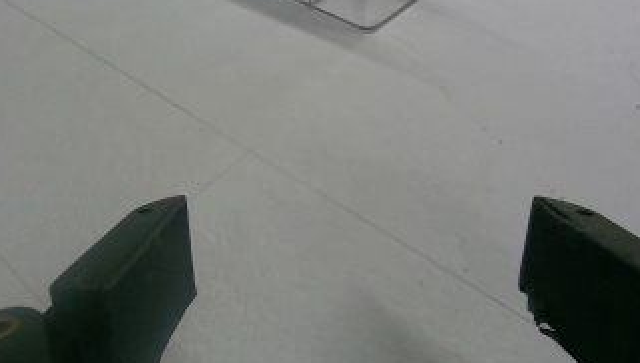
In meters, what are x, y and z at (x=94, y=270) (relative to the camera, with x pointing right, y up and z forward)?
(-0.035, -0.014, 0.066)

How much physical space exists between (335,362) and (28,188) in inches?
5.49

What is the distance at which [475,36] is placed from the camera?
0.243 m

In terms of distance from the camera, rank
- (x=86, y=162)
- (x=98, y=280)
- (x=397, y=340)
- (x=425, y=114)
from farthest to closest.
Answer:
(x=425, y=114) → (x=86, y=162) → (x=397, y=340) → (x=98, y=280)

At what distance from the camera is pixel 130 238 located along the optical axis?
0.247 ft

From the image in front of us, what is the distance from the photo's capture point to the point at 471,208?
0.551 ft

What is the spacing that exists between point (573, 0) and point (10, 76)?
1.054 feet

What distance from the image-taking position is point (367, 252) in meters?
0.155

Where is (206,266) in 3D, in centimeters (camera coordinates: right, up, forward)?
(-4.0, -3.0, 15.1)

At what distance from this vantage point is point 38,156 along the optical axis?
7.24 inches

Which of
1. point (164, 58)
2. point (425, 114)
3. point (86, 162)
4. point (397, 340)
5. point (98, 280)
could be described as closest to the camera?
point (98, 280)

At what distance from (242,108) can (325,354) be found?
12.0 centimetres

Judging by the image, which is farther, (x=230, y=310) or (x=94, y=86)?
(x=94, y=86)

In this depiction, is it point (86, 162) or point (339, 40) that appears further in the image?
point (339, 40)

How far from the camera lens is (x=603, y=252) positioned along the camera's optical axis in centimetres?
7.2

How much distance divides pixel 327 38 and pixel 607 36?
15.6 centimetres

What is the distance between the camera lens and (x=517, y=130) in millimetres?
196

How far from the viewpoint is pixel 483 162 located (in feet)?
0.601

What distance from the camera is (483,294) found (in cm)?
14.5

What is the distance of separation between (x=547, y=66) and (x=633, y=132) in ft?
0.177

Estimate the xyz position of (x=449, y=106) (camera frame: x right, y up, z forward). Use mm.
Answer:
(61, 35, 206)

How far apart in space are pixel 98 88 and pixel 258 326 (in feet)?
0.486

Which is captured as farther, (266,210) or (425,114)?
(425,114)
